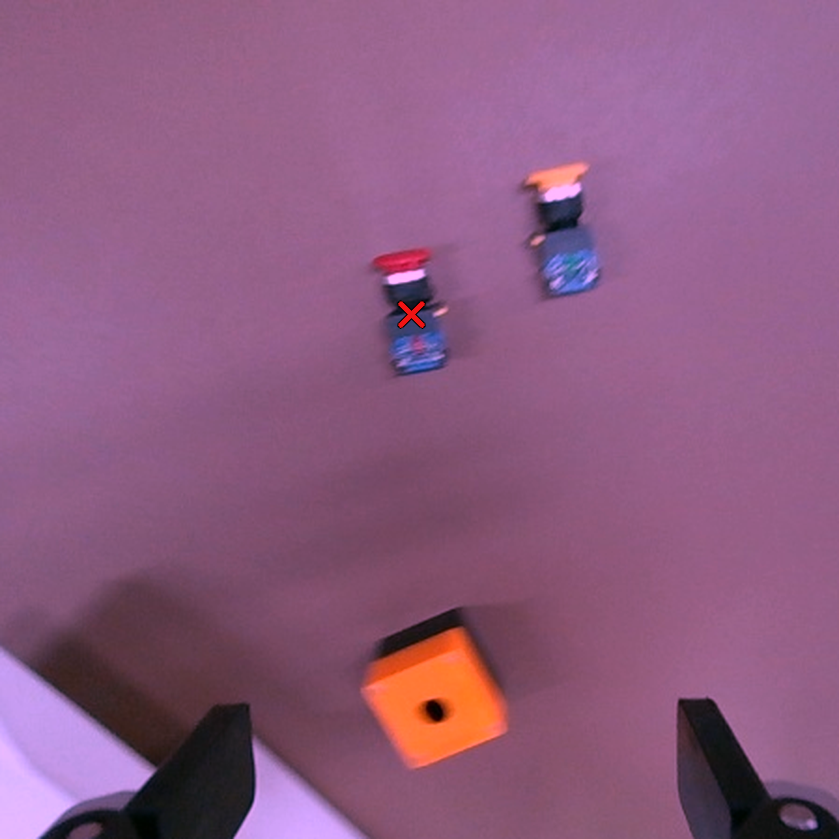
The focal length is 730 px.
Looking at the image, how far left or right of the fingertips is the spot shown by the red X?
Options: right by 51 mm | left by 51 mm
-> left by 51 mm
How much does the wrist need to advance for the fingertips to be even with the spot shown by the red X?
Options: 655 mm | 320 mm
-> 320 mm
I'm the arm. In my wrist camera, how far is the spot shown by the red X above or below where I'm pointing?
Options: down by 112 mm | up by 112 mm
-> up by 112 mm
